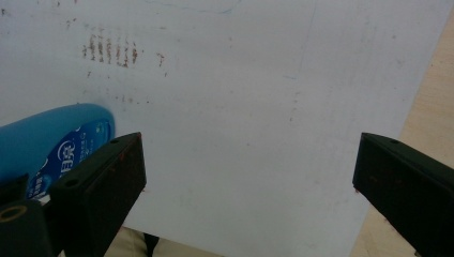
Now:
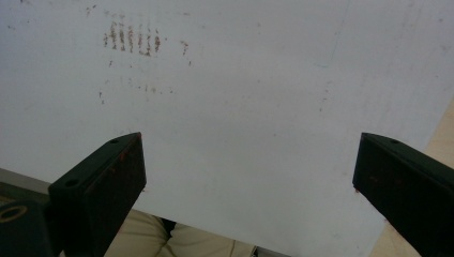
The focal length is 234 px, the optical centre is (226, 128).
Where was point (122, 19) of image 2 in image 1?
[101, 32]
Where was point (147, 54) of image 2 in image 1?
[124, 65]
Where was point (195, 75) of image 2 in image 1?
[171, 86]
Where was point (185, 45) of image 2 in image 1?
[161, 57]
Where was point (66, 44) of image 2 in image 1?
[46, 55]
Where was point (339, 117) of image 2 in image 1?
[309, 126]
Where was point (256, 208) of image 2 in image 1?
[232, 218]
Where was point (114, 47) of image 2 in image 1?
[92, 59]
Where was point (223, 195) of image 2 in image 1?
[199, 205]
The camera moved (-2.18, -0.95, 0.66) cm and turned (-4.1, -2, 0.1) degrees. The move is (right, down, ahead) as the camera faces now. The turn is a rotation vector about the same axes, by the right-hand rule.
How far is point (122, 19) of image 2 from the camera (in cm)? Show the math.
Same point in image 1: (101, 32)
Lens distortion: small
Without the rotation = (101, 32) rotated by (4.1, 2, -0.1) degrees = (107, 14)
Disparity in x = 107 - 122 = -15 px
Pixels from centre = 107 - 226 = -119 px
Depth = (focal length × move right - pixels from centre × move ahead) / disparity = (234 × (-2.18) - (-119) × 0.66) / (-15) = (-510.12 - (-78.54)) / (-15) = -431.58 / (-15) = 28.8 cm
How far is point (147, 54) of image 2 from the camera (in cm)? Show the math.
Same point in image 1: (124, 65)
Lens distortion: small
Without the rotation = (124, 65) rotated by (4.1, 2, -0.1) degrees = (131, 48)
Disparity in x = 131 - 147 = -16 px
Pixels from centre = 131 - 226 = -95 px
Depth = (focal length × move right - pixels from centre × move ahead) / disparity = (234 × (-2.18) - (-95) × 0.66) / (-16) = (-510.12 - (-62.7)) / (-16) = -447.42 / (-16) = 28.0 cm
